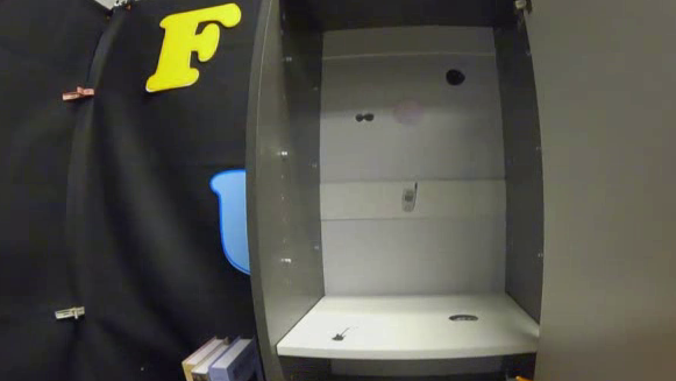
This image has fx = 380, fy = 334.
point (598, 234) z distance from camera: 28.2 centimeters
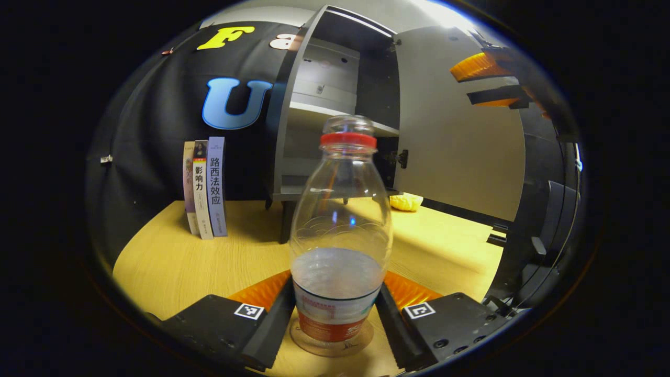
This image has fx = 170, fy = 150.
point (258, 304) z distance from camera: 7.1 centimeters
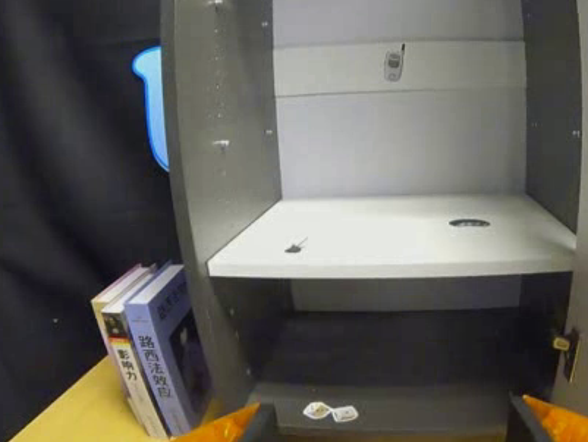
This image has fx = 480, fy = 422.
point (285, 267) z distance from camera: 43.1 centimeters
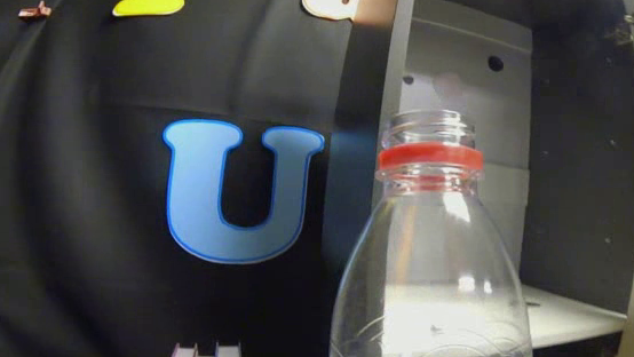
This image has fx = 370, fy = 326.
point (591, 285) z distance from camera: 39.3 centimeters
